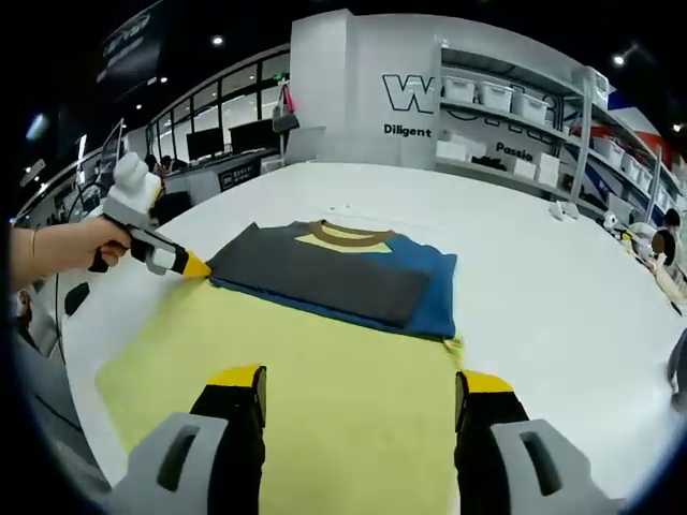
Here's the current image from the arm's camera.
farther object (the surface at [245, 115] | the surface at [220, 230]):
the surface at [245, 115]
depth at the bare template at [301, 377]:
16.4 cm
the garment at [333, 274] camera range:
27.0 cm
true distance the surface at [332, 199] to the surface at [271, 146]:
248.9 cm
